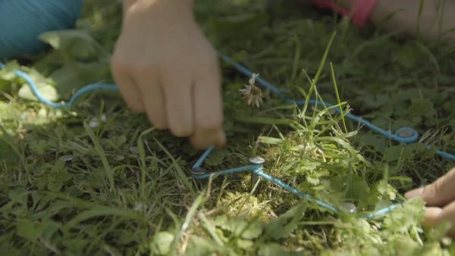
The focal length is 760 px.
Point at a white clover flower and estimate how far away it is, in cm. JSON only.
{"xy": [252, 92], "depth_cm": 50.2}
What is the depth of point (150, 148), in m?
0.509
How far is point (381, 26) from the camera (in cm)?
63.3
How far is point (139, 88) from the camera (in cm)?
48.1
